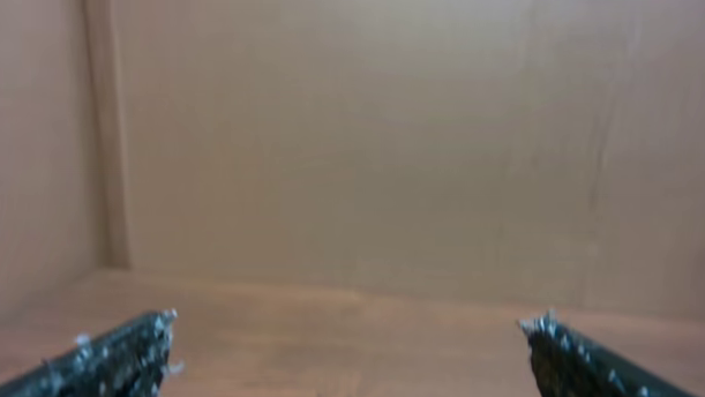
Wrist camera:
(1) Estimate depth: the cardboard wall near <354, 144>. A rough figure will do. Don't use digits.
Solution: Sixty-two centimetres.
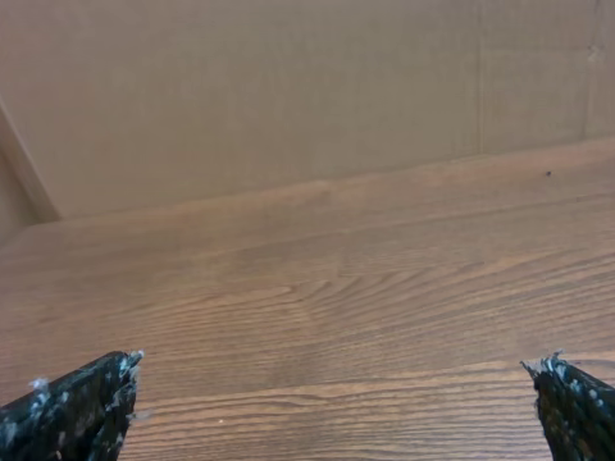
(2) Estimate depth: the brown cardboard wall near <315, 91>. A rough figure will do. Don't use digits.
Solution: Fifty-seven centimetres.
